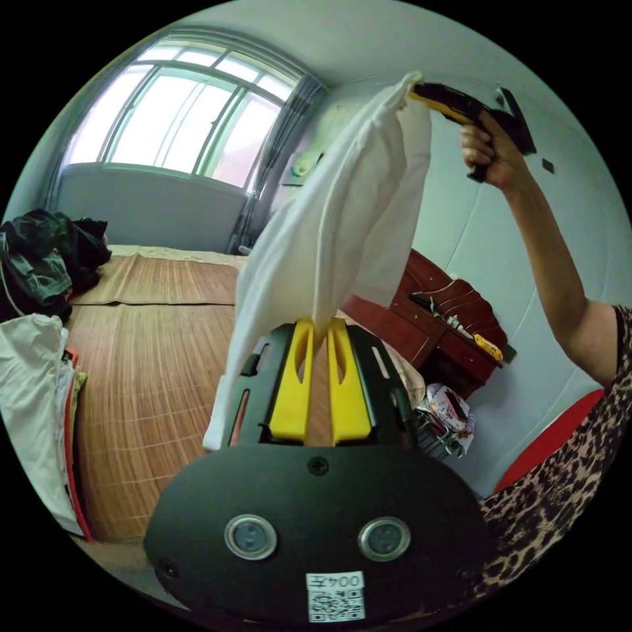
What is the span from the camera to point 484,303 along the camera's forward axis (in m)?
0.931

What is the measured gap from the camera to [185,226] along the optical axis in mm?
1786

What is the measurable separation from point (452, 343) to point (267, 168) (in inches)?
115.19

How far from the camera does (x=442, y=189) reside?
1015 mm

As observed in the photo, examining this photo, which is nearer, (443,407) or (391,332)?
(443,407)

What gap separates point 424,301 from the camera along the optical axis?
3.679 ft

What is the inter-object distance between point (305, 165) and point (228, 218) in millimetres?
1270

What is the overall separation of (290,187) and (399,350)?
2.443 m

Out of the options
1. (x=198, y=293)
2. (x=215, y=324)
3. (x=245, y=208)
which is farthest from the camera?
(x=245, y=208)

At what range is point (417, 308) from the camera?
107.8cm

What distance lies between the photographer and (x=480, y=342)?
0.870 metres

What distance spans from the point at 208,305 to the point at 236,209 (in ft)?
6.892

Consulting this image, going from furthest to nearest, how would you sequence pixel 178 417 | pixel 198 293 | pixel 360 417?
1. pixel 198 293
2. pixel 178 417
3. pixel 360 417

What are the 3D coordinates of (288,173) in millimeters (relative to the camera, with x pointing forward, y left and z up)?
(2102, 439, 2095)

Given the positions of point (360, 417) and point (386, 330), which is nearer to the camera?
point (360, 417)

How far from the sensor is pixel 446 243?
3.551 feet

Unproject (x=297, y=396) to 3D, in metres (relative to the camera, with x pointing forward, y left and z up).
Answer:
(0.072, 0.009, -0.031)

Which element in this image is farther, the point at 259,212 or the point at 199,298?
the point at 259,212

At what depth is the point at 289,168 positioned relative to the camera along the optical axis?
6.802ft

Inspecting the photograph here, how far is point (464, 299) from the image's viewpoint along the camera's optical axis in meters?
0.999

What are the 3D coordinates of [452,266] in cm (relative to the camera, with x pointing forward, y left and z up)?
(107.7, -94.8, 38.9)

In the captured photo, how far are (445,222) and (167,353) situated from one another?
1751 millimetres

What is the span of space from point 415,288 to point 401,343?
456mm
